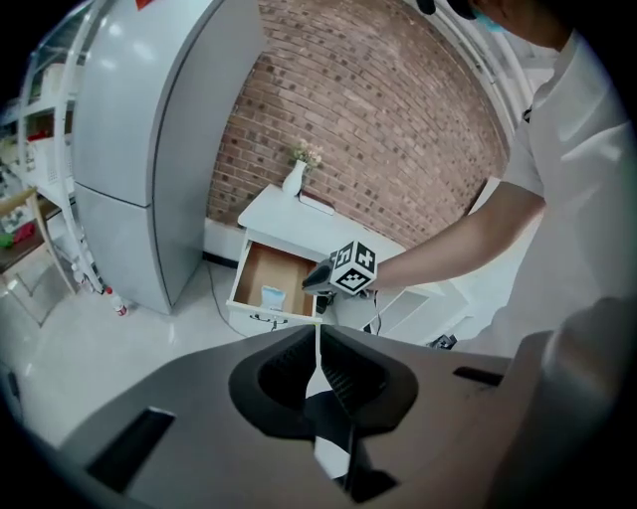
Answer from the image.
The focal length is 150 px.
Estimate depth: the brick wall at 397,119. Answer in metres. 0.875 m
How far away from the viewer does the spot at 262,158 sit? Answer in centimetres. 92.1 cm
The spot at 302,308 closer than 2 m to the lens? yes
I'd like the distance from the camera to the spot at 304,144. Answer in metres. 0.859 m
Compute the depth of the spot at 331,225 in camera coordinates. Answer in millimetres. 918 mm
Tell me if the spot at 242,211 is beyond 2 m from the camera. no
